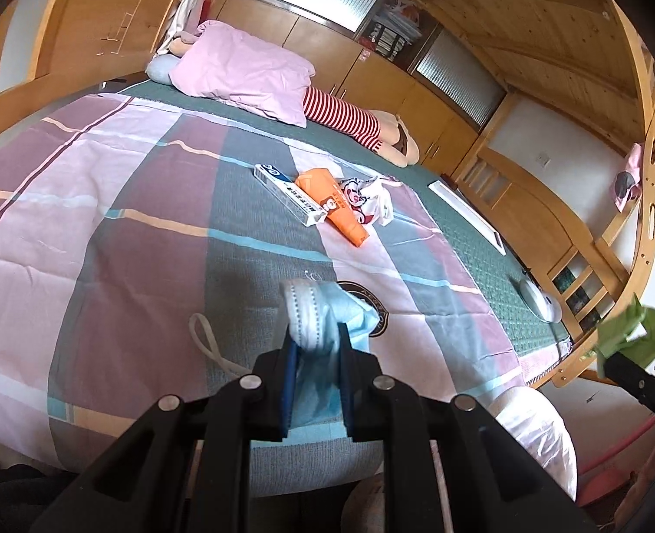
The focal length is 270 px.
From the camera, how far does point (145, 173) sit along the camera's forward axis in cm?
28.0

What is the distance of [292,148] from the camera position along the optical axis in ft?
1.99

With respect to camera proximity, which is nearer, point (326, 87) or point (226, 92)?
point (226, 92)

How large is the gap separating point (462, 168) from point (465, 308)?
167.4 cm

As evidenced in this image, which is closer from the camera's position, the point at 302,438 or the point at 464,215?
the point at 302,438

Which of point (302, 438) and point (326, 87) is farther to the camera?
point (326, 87)

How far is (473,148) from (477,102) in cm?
36.1

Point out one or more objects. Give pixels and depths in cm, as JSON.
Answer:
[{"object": "striped bedsheet", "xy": [131, 247], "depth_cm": 20.1}, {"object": "orange packet", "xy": [335, 206], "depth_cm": 39.3}, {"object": "crumpled blue face mask", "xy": [326, 317], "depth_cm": 10.7}, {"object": "crumpled wrapper", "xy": [367, 195], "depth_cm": 43.1}]

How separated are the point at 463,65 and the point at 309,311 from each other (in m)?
1.97

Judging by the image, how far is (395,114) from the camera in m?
1.39

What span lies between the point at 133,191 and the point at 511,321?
0.81 meters

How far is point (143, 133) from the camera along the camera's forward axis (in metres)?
0.35

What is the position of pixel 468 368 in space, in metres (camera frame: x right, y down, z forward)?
(0.207, 0.147, 0.329)

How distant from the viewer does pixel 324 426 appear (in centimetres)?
18.8

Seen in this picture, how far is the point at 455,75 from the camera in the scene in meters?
1.27

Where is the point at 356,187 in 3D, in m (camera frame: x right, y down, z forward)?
(0.049, -0.135, 0.440)

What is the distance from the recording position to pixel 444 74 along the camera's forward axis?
1261mm

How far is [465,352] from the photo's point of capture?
351mm
